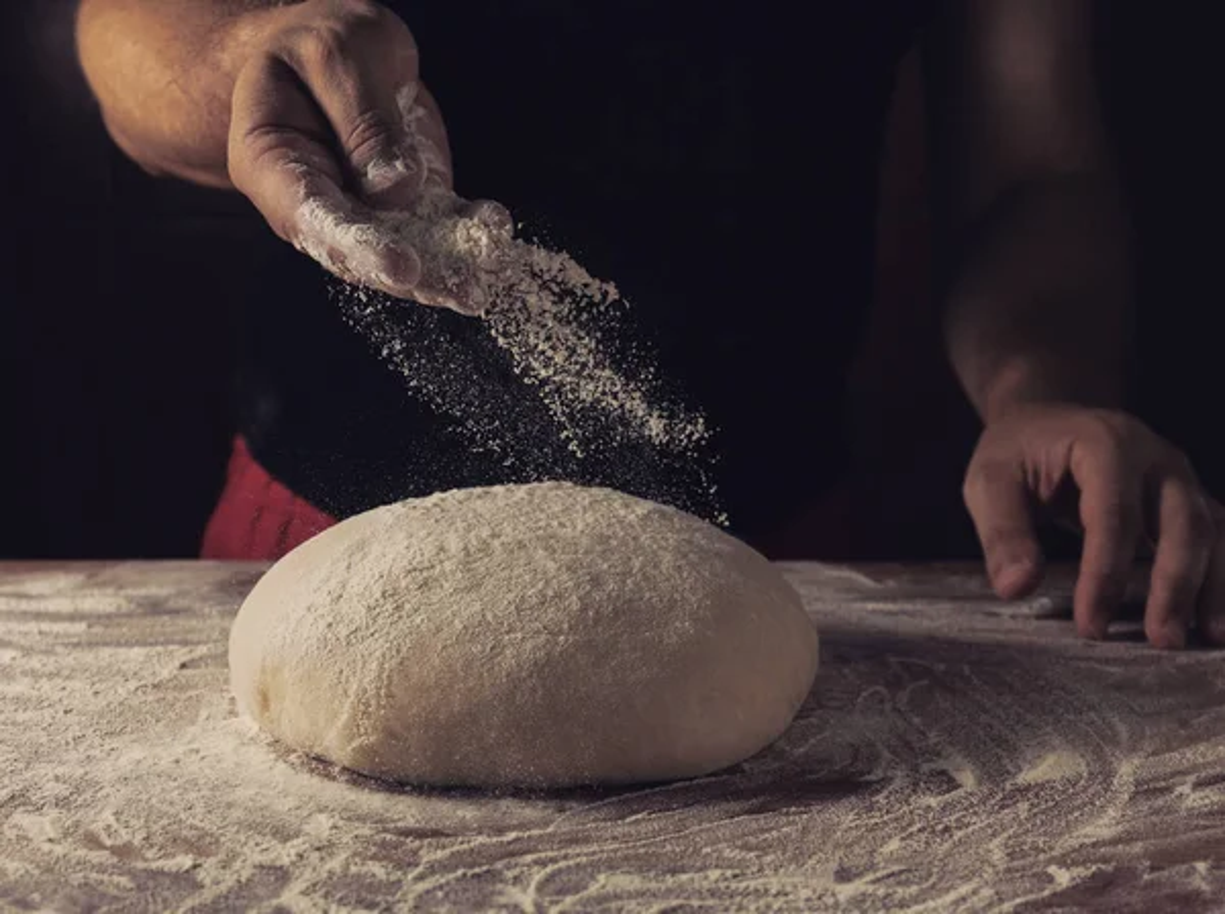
depth at the round dough ball at (523, 643): 904 millimetres
camera depth of pixel (493, 243): 994 millimetres
depth reading for pixel (838, 737): 953 millimetres
camera-to-pixel (564, 421) distance: 1160 millimetres
the round dough ball at (523, 643) ↔ pixel (838, 737) distance: 154 millimetres
camera range to pixel (1064, 376): 1257 millimetres
